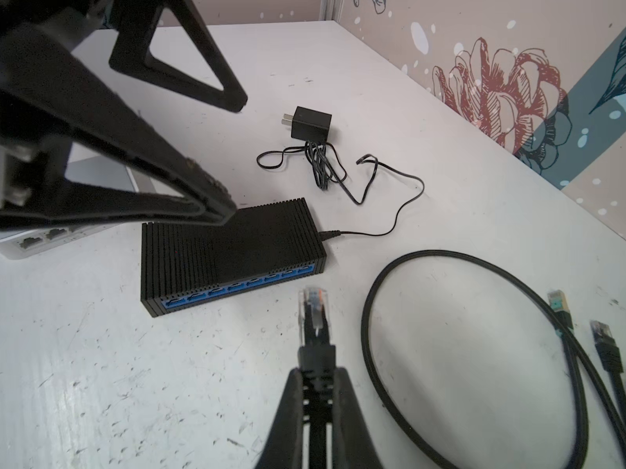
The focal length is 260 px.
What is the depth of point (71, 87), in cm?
7.0
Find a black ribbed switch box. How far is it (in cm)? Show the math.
Location: (229, 251)
Opposite edges: (141, 272), (315, 226)
Span in pixels = sqrt((315 - 141)^2 + (272 - 226)^2) = 180 px
Physical span: about 13.9 cm
Depth = focal length * physical span / span in pixels = 260 * 13.9 / 180 = 20.1 cm
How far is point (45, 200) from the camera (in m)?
0.092
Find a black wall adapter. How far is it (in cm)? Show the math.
Location: (312, 121)
Opposite edges: (291, 121), (328, 130)
Span in pixels = sqrt((328 - 291)^2 + (130 - 121)^2) = 38 px
Physical span: about 4.9 cm
Depth = focal length * physical span / span in pixels = 260 * 4.9 / 38 = 33.5 cm
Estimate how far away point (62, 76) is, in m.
0.069
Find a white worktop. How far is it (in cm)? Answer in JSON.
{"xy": [65, 366], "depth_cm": 17.5}
